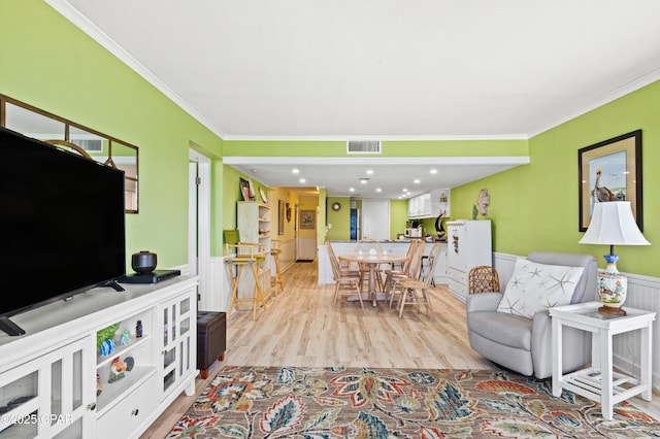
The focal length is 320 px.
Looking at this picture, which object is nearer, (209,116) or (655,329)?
(655,329)

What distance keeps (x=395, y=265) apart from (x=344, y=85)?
181 inches

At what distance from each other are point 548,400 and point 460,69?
8.19ft

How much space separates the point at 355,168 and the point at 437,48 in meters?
2.75

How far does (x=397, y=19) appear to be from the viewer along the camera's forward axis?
1862 mm

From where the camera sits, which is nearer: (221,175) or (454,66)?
(454,66)

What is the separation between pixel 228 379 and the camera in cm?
258

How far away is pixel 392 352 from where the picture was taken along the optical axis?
314 cm

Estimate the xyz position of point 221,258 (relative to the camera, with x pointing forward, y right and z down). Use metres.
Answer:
(4.27, -1.44, 0.51)

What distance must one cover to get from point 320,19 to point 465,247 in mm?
4293

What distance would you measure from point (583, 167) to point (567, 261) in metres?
1.15

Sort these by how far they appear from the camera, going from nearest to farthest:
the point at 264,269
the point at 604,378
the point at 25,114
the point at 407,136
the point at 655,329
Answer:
1. the point at 25,114
2. the point at 604,378
3. the point at 655,329
4. the point at 407,136
5. the point at 264,269

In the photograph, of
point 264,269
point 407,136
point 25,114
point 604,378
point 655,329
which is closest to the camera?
point 25,114

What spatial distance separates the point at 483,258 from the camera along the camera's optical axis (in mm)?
5031

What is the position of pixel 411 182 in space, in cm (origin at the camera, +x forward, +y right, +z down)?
(648, 165, -74)

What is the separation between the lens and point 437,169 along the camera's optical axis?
4.84m

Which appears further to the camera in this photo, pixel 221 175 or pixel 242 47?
pixel 221 175

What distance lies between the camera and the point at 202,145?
11.9ft

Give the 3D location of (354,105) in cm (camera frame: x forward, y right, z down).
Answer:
(320, 24, -113)

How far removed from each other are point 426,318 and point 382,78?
3101 millimetres

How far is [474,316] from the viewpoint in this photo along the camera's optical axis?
2887mm

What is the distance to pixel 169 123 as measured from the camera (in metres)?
2.95

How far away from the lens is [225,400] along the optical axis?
7.49ft
